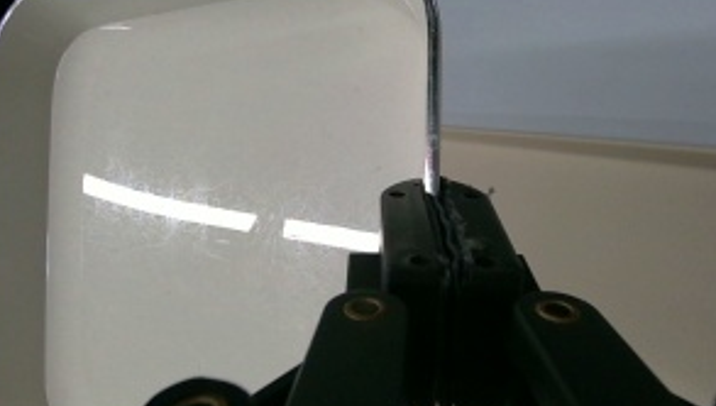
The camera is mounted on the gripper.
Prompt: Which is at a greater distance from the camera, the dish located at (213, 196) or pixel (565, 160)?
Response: pixel (565, 160)

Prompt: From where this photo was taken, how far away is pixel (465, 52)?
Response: 18.2 inches

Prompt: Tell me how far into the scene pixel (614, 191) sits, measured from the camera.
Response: 11.7 inches

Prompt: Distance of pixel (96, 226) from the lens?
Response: 8.8 inches

